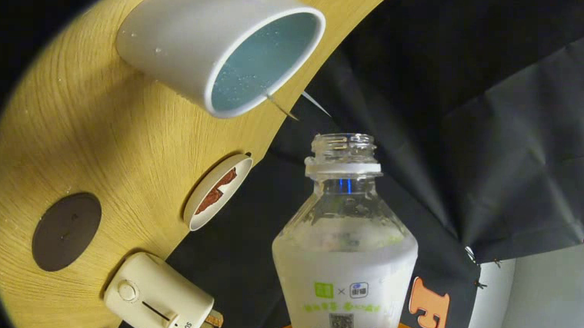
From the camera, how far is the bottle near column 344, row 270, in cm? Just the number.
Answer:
6.9
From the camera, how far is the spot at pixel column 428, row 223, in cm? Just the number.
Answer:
97.4
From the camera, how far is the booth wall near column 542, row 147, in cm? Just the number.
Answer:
54.0
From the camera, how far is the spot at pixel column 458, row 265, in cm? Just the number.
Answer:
97.1
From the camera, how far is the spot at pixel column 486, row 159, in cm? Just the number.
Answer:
71.1
